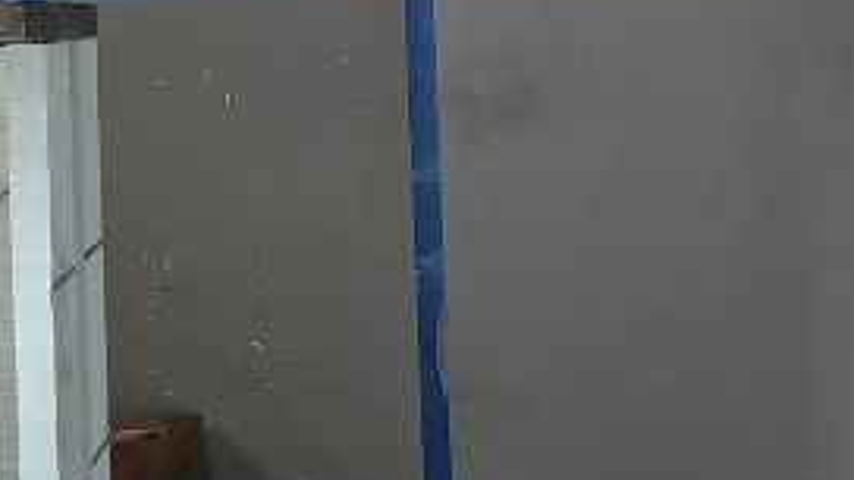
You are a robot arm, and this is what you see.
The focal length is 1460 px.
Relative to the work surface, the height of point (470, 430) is 0.0 centimeters.
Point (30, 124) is 16.4 centimeters above the work surface.
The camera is 49.2 centimeters above the work surface.
